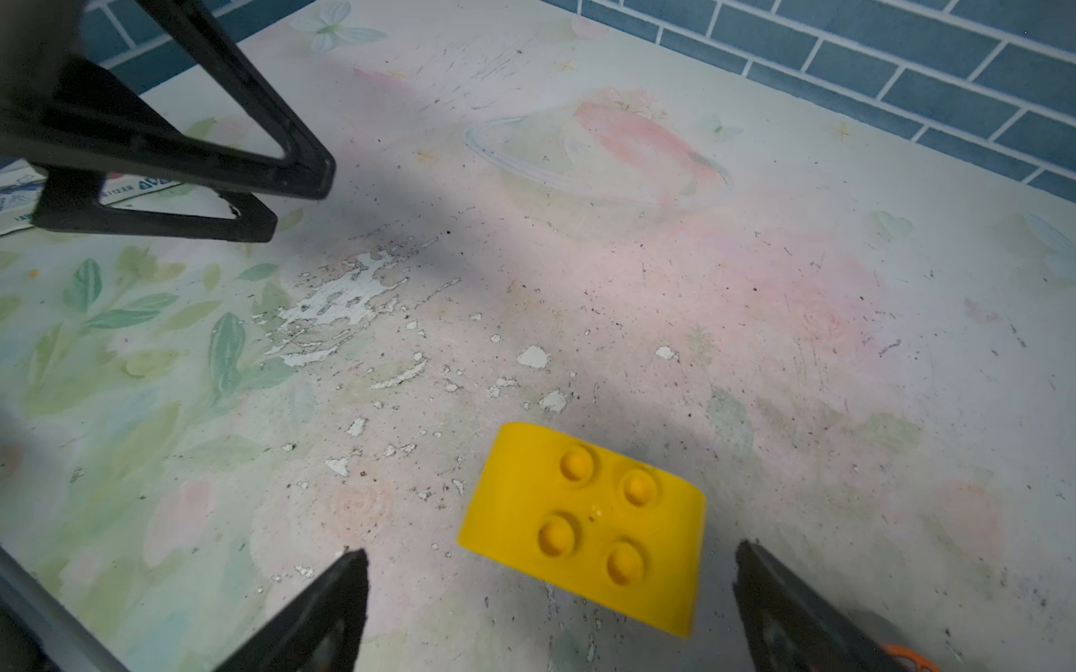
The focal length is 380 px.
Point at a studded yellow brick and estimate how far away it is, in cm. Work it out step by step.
Pixel: (577, 514)
Opposite edges: (480, 478), (698, 564)
Span in pixels = √((698 - 480)² + (564 - 478)²) = 234 px
Physical span ≈ 5.7 cm
Distance from the camera = focal length · physical span / span in pixels = 380 · 5.7 / 234 = 9.3 cm
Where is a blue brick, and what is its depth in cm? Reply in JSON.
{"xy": [872, 115], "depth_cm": 46.8}
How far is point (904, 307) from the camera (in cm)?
33.2
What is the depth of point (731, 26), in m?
0.490
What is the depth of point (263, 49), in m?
0.450
